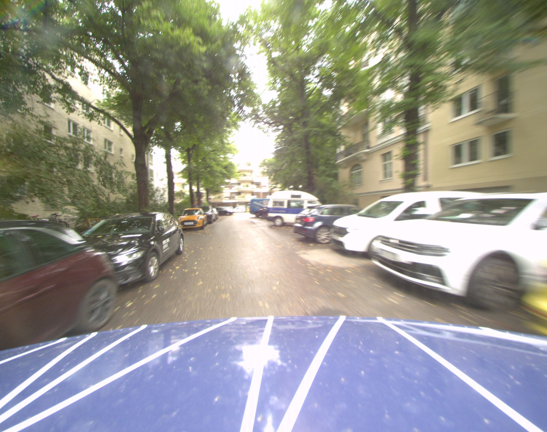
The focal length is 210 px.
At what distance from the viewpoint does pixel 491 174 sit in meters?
11.0

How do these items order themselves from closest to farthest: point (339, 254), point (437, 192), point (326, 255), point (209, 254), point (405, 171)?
point (339, 254) < point (326, 255) < point (209, 254) < point (405, 171) < point (437, 192)

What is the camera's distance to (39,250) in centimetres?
222

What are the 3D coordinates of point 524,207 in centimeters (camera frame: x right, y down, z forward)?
(394, -13, 338)

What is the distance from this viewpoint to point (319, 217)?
7.64 meters

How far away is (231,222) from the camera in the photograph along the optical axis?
66.2 ft

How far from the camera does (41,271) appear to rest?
228 cm

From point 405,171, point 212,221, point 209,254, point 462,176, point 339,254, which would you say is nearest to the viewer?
point 339,254

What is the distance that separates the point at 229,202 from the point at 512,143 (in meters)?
60.3

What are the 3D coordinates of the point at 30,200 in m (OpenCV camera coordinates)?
(-6.61, -0.42, 5.67)

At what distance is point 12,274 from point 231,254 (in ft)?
18.1

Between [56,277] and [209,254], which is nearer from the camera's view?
[56,277]

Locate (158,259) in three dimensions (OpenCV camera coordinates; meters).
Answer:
(-2.68, 1.01, 4.93)

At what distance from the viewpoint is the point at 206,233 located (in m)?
12.6

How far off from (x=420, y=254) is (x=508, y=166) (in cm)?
1207

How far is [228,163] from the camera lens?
34955mm

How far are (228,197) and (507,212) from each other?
56.9 m

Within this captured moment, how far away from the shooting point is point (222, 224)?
17767 millimetres

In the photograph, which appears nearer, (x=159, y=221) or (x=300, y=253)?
(x=159, y=221)

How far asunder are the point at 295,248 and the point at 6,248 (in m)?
6.71

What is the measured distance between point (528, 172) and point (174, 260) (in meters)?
15.3

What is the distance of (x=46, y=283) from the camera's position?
214 cm

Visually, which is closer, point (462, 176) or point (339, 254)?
point (339, 254)
